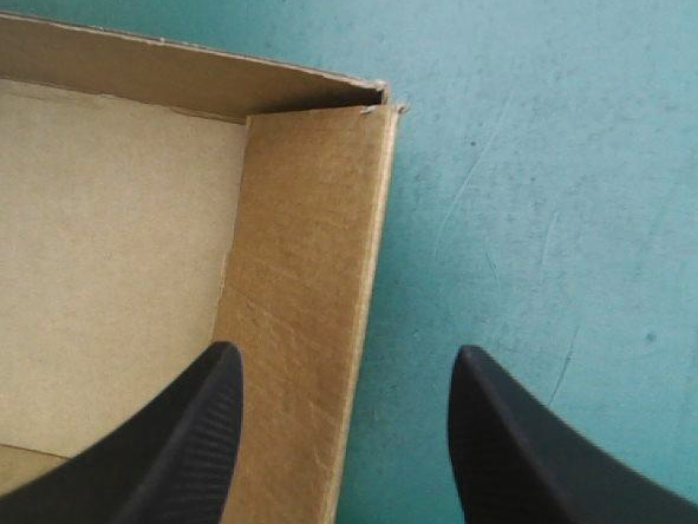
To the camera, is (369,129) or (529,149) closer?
(369,129)

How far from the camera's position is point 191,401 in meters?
0.093

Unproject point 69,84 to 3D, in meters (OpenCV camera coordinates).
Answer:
(-0.129, -0.082, 0.266)

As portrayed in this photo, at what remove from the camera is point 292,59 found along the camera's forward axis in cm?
27.5

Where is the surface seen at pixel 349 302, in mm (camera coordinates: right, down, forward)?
(0, 12, 166)

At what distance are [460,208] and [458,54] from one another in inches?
2.82

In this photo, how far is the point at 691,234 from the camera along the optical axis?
0.265 meters

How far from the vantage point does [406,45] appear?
0.271 m

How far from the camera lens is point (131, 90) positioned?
9.98 inches

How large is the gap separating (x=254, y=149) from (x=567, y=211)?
144mm

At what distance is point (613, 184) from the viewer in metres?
0.267

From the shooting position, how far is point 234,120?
271 millimetres

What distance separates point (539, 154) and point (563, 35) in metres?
0.055

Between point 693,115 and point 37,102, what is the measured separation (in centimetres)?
30.7

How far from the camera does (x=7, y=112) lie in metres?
0.282

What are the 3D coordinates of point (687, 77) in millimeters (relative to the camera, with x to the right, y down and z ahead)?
(152, -83, 263)

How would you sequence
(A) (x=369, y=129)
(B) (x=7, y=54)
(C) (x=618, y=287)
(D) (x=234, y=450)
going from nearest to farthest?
(D) (x=234, y=450) < (A) (x=369, y=129) < (B) (x=7, y=54) < (C) (x=618, y=287)

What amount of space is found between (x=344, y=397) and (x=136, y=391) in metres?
0.161

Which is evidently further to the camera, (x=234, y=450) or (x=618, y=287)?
(x=618, y=287)

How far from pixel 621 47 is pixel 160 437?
0.869ft

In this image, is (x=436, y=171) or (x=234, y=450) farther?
(x=436, y=171)

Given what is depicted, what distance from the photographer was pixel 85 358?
0.286 meters

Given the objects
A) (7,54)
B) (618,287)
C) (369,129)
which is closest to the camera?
(369,129)
